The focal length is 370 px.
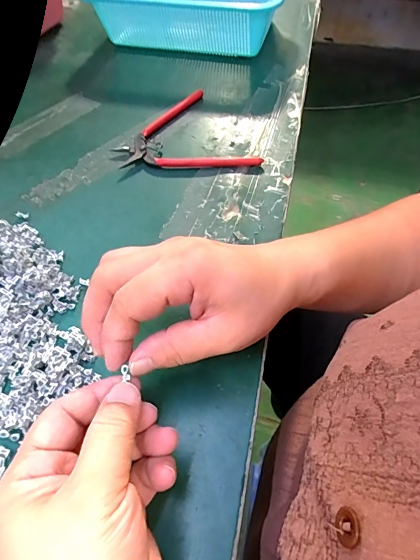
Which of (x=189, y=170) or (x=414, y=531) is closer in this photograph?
(x=414, y=531)

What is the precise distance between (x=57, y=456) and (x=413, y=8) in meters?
2.443

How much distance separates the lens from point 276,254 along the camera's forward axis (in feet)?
0.719

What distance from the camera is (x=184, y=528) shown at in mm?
209

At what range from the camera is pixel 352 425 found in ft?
0.559

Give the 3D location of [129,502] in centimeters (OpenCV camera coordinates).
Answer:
(-3.2, 8.8, 15.8)

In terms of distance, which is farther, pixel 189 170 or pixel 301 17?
pixel 301 17

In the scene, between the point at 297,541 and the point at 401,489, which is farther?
the point at 297,541

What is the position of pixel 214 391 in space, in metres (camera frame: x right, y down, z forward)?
(0.003, 0.070, 0.245)

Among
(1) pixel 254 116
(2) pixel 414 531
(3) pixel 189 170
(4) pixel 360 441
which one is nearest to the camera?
(2) pixel 414 531

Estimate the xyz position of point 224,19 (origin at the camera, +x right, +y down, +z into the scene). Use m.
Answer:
(0.017, -0.309, 0.416)

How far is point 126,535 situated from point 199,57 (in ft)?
1.713

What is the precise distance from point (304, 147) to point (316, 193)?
221 mm

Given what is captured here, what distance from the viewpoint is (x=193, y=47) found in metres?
0.474

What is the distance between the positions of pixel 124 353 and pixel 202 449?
0.259ft

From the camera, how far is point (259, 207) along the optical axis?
1.079 feet

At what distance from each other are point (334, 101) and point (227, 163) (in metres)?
1.737

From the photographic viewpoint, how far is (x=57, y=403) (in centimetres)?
19.1

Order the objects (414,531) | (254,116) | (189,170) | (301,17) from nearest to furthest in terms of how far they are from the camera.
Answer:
1. (414,531)
2. (189,170)
3. (254,116)
4. (301,17)

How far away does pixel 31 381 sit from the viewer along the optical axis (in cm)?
24.6

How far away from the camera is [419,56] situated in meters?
1.979

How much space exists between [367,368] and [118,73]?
18.52 inches

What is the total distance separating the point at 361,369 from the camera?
18.0 centimetres
